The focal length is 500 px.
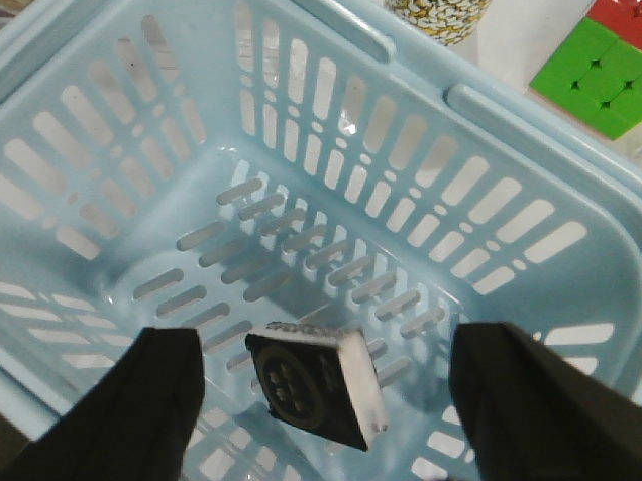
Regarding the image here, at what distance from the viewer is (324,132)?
0.313 m

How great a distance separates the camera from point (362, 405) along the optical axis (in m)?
0.240

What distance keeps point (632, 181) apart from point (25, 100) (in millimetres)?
270

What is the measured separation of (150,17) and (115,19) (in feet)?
0.081

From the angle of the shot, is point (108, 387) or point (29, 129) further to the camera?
point (29, 129)

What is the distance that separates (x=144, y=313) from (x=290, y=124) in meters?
0.171

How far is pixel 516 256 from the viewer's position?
29.5cm

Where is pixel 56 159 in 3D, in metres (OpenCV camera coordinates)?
(-0.138, -0.042, 0.260)

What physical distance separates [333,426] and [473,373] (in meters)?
0.172

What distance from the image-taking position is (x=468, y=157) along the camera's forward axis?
25.1 cm

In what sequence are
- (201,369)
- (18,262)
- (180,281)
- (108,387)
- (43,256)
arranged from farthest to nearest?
(180,281) > (43,256) > (18,262) > (201,369) > (108,387)

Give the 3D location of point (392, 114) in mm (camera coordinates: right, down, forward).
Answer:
(37, -66, 260)

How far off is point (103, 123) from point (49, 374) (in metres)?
0.142

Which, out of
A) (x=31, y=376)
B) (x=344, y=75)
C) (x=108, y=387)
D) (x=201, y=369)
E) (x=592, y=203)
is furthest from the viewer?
(x=344, y=75)

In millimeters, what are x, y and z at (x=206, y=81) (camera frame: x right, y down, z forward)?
(-74, -103, 320)

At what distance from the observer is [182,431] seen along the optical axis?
0.306 feet

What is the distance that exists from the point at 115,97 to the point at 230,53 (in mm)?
74

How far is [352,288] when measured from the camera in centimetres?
37.9

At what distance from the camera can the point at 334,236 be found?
0.390 meters

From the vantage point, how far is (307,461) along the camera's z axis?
0.341 metres

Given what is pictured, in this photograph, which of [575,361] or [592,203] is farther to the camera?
[575,361]

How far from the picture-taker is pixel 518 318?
320 millimetres

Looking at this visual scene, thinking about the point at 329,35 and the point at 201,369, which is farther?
the point at 329,35
